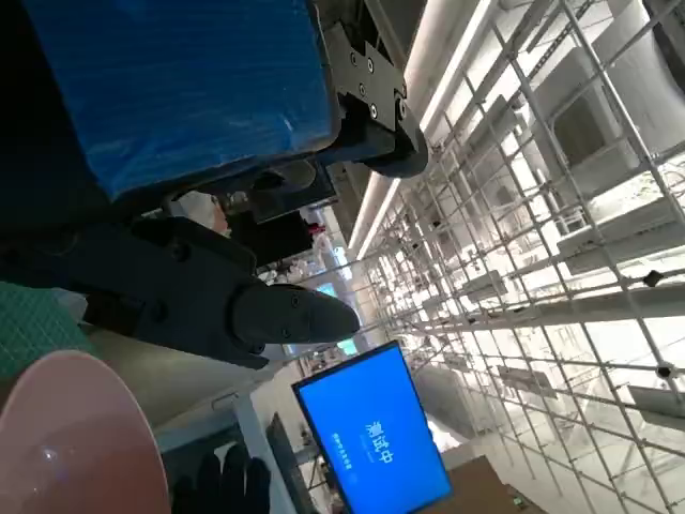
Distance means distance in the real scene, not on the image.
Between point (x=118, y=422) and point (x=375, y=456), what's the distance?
Approximately 96.2 centimeters
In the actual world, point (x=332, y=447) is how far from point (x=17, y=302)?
Approximately 93.8 centimeters
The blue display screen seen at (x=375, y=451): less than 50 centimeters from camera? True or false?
False
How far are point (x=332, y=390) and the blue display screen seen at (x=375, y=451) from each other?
Approximately 21.8 centimeters
